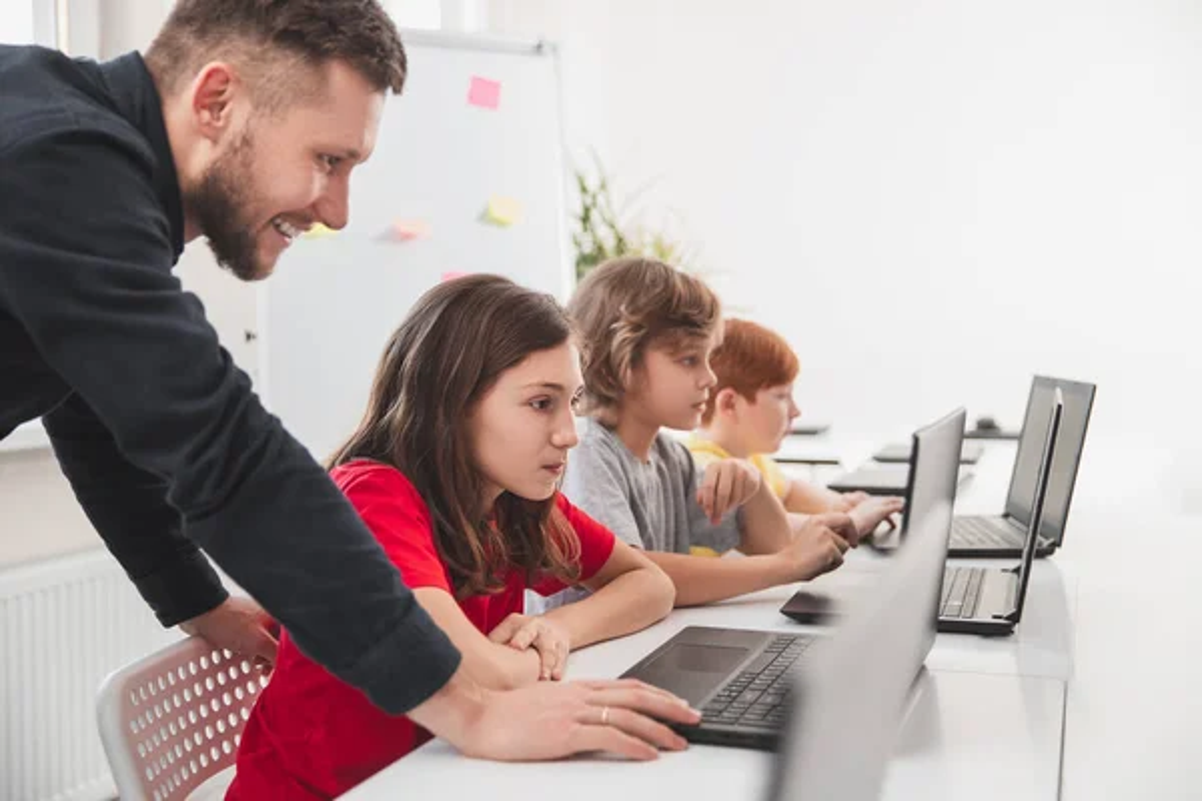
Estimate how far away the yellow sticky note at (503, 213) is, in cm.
349.2
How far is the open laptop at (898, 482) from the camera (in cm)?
292.0
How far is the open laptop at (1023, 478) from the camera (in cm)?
223.2
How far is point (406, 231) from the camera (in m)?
3.338
